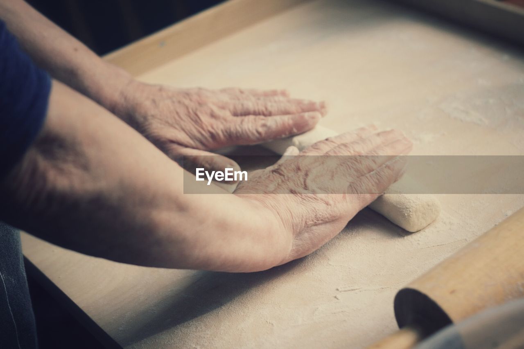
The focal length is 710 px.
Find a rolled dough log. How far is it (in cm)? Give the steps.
Position in the image: (386, 203)
Edges: (276, 140), (432, 221)
Apparent span = √((432 - 276)² + (221 - 140)²) = 176 px
Physical span ≈ 15.0 cm
Depth = focal length · physical span / apparent span = 710 · 15.0 / 176 = 60.5 cm
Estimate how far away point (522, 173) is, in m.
0.629
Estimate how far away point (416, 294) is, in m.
0.479
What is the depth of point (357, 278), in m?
0.574
